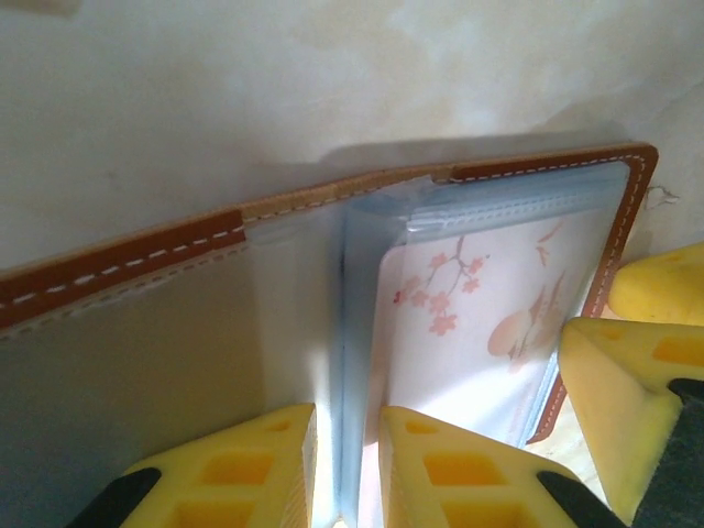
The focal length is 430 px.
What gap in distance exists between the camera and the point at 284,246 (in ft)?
0.249

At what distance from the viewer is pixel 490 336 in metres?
0.096

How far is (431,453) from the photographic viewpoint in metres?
0.070

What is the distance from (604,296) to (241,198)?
4.23 inches

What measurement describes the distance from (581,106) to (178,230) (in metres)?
0.084

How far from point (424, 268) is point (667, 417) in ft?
0.162

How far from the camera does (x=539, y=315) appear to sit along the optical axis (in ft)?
0.334

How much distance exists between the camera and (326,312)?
0.086 meters

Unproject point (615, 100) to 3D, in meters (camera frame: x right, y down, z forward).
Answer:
(0.059, -0.037, 0.094)

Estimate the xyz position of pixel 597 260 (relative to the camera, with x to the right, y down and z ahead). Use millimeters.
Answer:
(64, -2, 108)

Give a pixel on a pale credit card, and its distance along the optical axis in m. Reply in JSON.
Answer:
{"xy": [472, 320], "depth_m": 0.090}

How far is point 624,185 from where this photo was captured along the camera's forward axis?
98 mm

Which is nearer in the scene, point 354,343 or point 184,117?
point 184,117

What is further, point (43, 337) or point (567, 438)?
point (567, 438)

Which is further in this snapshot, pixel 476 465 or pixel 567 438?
pixel 567 438

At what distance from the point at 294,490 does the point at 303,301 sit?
0.107ft

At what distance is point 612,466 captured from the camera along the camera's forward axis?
0.089 m

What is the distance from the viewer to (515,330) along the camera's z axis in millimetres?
100
